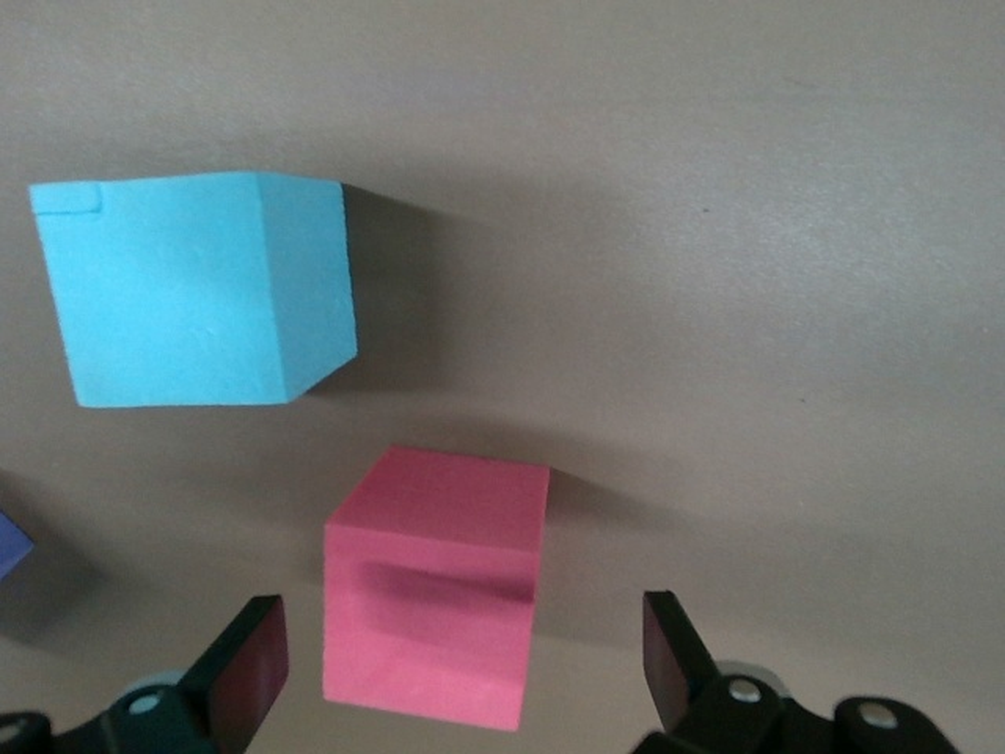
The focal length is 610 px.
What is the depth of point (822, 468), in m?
0.206
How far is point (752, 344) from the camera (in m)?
0.199
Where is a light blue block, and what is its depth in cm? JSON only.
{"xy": [197, 291], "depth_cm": 15.4}
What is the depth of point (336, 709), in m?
0.253
